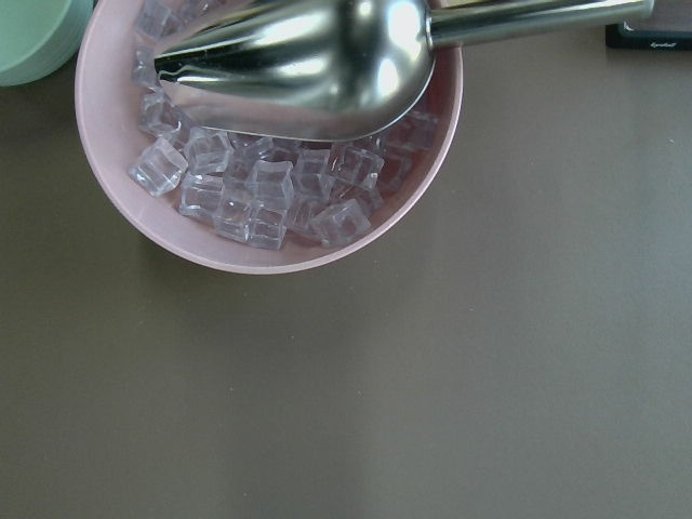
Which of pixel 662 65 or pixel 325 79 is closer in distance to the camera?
pixel 325 79

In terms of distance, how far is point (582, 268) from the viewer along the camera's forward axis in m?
0.331

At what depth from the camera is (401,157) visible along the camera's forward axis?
0.288 meters

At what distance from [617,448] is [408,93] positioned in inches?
10.24

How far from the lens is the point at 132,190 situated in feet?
0.903

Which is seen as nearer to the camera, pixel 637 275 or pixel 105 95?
pixel 105 95

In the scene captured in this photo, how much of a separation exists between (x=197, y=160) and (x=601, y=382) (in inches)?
11.45

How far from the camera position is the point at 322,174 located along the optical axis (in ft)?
0.943

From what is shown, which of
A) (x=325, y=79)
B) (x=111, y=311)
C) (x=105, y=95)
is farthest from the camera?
(x=111, y=311)

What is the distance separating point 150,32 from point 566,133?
27.0 cm

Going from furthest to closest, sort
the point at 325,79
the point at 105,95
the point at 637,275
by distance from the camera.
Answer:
the point at 637,275 → the point at 105,95 → the point at 325,79

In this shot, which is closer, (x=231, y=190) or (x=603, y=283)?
(x=231, y=190)

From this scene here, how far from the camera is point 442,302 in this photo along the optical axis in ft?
1.100

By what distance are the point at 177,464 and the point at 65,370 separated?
0.103 meters

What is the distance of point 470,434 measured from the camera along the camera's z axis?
32.8 centimetres

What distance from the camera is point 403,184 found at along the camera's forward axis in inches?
11.42

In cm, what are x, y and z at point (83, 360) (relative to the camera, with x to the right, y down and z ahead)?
(-18.4, 7.2, 34.8)

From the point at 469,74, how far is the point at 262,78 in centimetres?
16.4

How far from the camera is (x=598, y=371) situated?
32.5 centimetres

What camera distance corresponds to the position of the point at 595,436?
322 millimetres

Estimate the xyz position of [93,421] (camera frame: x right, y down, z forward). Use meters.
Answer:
(-0.175, 0.113, 0.344)

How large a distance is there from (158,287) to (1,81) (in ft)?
0.542

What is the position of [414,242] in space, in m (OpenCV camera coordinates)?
(0.046, -0.010, 0.340)
